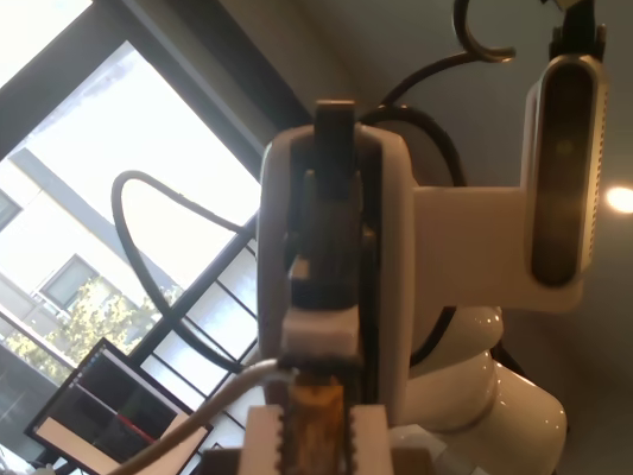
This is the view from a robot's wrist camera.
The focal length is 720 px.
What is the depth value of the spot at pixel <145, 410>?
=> about 79.8 inches
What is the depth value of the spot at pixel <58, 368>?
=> about 122.7 inches
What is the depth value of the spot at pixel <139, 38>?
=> about 116.7 inches
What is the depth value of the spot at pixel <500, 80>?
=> about 93.7 inches
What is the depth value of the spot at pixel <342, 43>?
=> about 104.3 inches
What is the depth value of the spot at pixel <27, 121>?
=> about 112.3 inches
